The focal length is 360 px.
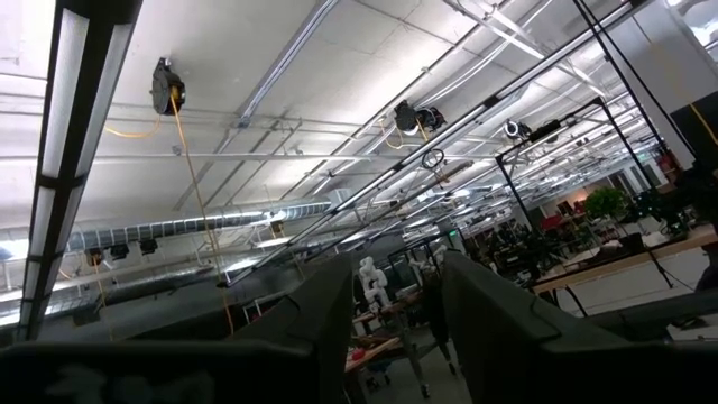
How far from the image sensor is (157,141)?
304.7 centimetres

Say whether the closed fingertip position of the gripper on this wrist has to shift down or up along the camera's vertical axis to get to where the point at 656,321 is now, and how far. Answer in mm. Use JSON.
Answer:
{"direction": "down", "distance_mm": 585}

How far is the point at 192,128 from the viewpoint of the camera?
306.0cm

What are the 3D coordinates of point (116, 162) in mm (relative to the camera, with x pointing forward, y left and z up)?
(3021, 2049, 358)

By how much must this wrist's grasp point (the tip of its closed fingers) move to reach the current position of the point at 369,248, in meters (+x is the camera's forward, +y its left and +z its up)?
(5.592, -0.130, -0.664)

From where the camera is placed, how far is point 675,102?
2.611 m

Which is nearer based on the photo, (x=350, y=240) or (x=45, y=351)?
(x=45, y=351)

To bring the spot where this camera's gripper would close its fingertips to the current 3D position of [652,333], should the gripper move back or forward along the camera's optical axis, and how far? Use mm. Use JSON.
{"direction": "forward", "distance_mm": 1803}

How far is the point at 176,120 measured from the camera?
2.895 meters

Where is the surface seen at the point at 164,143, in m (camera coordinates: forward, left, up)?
(3.080, 1.673, 0.527)

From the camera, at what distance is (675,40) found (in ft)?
8.488

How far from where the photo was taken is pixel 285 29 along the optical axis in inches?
98.73

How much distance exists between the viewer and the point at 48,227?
2071 millimetres

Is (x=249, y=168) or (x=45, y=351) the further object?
(x=249, y=168)

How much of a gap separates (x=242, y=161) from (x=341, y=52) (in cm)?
158.9

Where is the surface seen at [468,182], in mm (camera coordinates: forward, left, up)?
(5399, -1599, 335)

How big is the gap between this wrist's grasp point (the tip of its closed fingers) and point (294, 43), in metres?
2.734

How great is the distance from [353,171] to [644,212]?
3.590 m

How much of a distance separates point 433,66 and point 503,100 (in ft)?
2.615

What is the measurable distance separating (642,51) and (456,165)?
8.975 feet

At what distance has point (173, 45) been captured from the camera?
227.9 centimetres

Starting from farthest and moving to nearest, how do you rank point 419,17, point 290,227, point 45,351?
1. point 290,227
2. point 419,17
3. point 45,351

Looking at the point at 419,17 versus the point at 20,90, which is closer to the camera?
the point at 20,90

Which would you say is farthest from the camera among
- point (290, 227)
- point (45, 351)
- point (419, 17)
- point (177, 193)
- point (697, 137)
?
point (290, 227)

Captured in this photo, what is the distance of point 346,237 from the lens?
18.389ft

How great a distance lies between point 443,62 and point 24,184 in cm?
379.6

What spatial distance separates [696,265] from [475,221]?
342.7 centimetres
